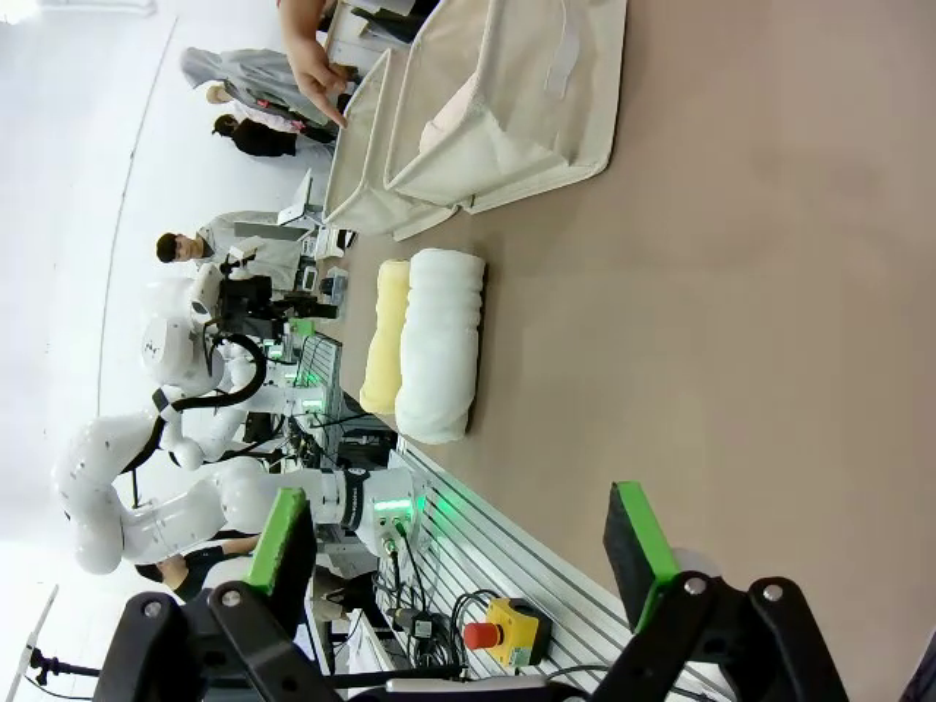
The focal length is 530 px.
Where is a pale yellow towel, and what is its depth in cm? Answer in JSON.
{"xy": [382, 373], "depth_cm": 70.1}
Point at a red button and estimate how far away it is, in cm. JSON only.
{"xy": [483, 635], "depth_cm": 62.2}
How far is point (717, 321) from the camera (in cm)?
30.7
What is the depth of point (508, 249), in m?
0.558
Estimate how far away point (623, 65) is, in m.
0.401
